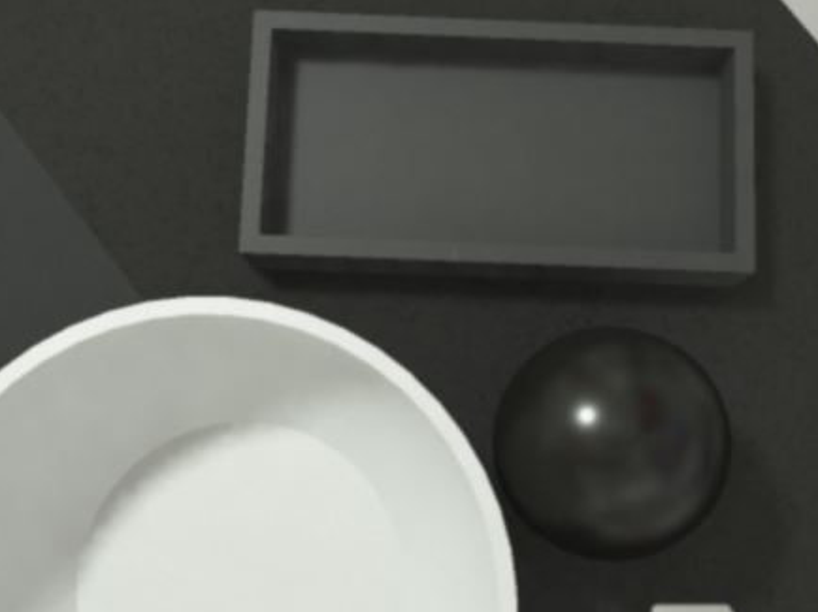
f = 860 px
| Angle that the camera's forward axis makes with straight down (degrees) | 11 |
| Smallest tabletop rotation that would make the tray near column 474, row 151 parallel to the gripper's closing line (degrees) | 2 |
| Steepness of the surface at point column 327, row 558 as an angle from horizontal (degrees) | 0 |
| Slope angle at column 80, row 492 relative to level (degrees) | 47 |
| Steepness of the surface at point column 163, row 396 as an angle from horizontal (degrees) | 52 |
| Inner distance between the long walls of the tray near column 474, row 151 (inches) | 2.3 |
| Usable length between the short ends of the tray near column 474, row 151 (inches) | 5.0 |
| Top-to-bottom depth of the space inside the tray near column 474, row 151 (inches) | 0.5 |
